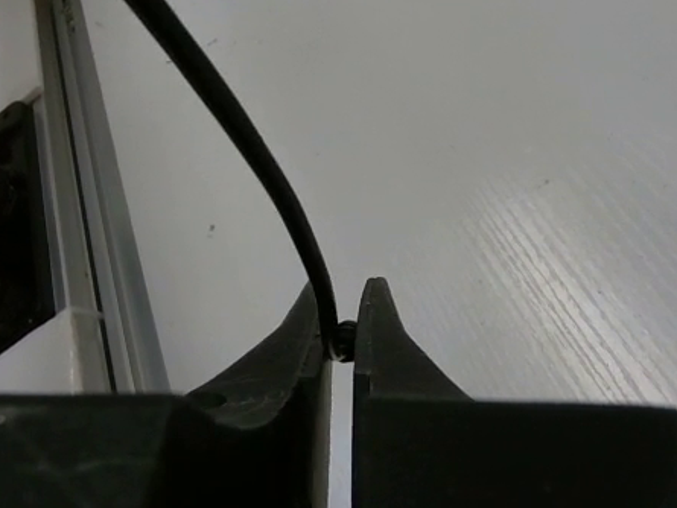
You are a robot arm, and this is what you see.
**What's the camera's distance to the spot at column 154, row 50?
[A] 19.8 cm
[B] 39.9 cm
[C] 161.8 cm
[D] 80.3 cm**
[B]

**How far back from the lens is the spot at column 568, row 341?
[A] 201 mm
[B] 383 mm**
[A]

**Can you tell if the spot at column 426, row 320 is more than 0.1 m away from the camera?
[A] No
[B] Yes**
[B]

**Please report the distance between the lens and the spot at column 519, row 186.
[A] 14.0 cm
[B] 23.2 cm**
[B]

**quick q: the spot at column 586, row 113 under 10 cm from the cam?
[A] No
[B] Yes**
[A]

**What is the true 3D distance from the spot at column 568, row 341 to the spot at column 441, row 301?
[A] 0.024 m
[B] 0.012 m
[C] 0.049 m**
[C]

